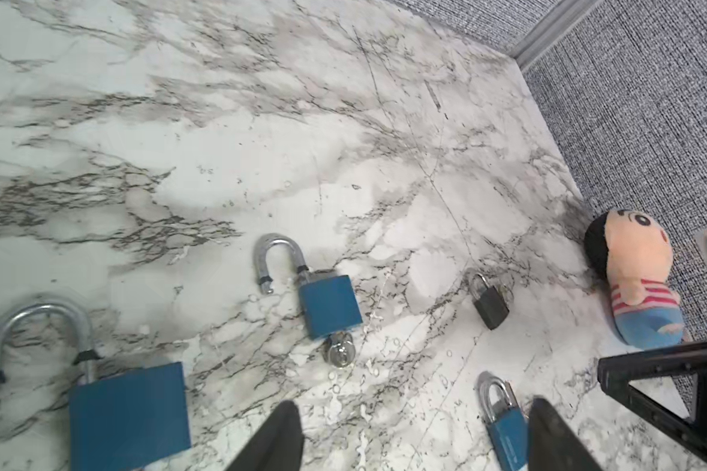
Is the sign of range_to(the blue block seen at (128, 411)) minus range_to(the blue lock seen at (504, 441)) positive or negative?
Positive
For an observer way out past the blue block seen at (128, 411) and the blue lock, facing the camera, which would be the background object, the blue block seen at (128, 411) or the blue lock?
The blue lock
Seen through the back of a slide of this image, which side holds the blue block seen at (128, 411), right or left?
Right
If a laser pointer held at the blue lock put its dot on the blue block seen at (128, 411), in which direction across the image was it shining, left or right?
Left
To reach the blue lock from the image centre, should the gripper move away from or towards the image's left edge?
Away from
